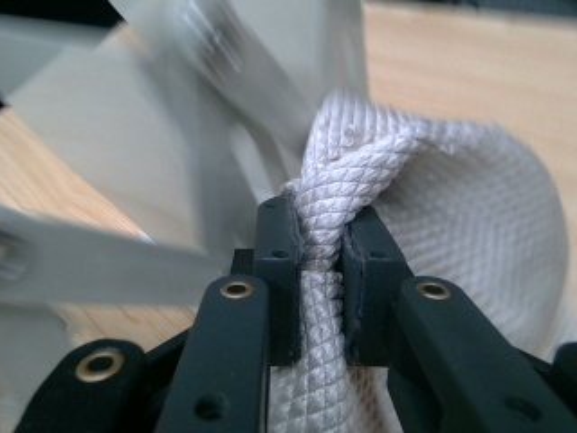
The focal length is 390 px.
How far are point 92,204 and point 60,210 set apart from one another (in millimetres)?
28

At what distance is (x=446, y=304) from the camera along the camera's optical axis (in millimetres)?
66

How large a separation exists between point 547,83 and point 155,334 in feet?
0.892

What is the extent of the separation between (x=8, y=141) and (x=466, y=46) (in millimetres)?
405

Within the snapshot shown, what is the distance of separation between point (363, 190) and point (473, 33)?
266 mm

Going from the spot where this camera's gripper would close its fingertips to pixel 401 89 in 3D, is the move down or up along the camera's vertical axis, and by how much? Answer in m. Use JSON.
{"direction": "up", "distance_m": 0.094}

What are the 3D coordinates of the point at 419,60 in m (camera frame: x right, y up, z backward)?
(0.095, 0.114, -0.286)

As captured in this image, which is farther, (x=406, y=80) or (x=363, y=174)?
(x=406, y=80)

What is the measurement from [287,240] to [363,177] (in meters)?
0.024

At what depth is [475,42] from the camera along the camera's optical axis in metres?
0.283

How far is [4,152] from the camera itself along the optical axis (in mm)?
353

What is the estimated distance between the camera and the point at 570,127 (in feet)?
0.716

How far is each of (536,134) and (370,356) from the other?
202 millimetres

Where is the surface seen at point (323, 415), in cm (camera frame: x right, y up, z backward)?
(0.6, -3.7, -7.3)

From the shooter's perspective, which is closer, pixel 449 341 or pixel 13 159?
pixel 449 341

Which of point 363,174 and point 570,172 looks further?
point 570,172

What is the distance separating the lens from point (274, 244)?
7.9 cm

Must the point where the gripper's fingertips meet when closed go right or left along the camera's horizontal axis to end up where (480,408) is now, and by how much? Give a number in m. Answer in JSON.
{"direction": "right", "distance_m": 0.016}

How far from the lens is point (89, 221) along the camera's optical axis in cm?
26.7

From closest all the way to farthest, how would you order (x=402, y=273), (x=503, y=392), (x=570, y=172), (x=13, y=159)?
(x=503, y=392) → (x=402, y=273) → (x=570, y=172) → (x=13, y=159)

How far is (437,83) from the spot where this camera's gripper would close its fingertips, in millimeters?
204

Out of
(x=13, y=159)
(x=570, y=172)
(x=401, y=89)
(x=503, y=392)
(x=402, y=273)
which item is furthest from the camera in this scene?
(x=13, y=159)

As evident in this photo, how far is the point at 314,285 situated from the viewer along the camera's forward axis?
0.084m

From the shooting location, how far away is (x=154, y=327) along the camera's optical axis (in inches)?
8.06

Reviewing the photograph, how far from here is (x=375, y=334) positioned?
0.077 metres

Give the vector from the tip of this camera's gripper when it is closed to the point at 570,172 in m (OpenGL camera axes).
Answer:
(0.137, 0.029, -0.089)

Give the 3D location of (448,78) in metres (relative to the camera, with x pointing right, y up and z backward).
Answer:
(0.108, 0.093, -0.266)
